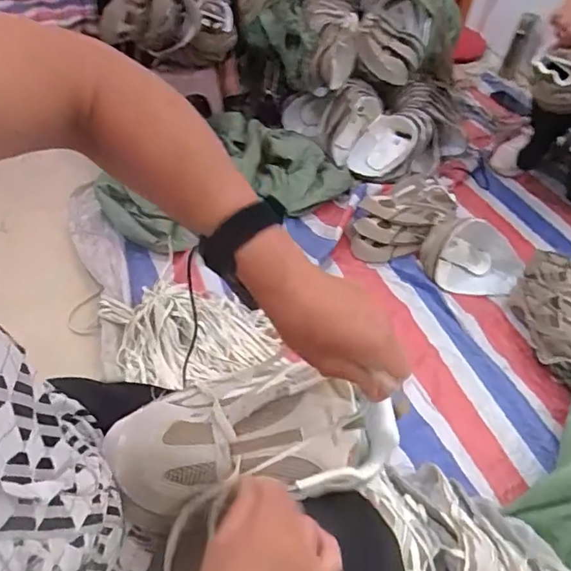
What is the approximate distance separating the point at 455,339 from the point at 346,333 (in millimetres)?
826

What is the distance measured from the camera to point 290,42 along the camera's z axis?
152.7cm

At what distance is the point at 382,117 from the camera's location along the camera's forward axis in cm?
144.7

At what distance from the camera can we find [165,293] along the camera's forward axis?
0.982m

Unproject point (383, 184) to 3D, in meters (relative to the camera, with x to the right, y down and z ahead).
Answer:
(0.272, -0.282, 1.388)

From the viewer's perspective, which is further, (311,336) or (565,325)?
(565,325)

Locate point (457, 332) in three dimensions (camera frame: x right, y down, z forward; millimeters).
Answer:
(382, 105, 1120)

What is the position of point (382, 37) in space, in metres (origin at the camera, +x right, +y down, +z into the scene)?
(0.272, -0.700, 1.392)

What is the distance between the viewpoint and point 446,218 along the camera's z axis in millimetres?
1203

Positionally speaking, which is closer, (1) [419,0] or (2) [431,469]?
(2) [431,469]

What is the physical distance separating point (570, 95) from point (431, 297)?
56.3 cm

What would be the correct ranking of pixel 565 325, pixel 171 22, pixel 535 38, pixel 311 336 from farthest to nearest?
1. pixel 535 38
2. pixel 171 22
3. pixel 565 325
4. pixel 311 336

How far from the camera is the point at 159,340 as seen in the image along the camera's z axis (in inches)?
36.94

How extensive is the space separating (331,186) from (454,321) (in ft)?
1.590

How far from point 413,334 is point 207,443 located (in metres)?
0.747

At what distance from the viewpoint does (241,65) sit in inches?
63.03

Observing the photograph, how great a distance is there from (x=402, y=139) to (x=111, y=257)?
0.885m

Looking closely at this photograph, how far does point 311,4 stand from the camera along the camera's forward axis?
151.6cm

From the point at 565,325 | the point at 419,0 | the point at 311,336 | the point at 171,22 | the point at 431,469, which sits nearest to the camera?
the point at 311,336

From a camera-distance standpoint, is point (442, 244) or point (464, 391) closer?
point (464, 391)

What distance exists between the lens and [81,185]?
4.149ft

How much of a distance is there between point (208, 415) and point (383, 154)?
45.03 inches

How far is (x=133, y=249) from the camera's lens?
1.163 metres
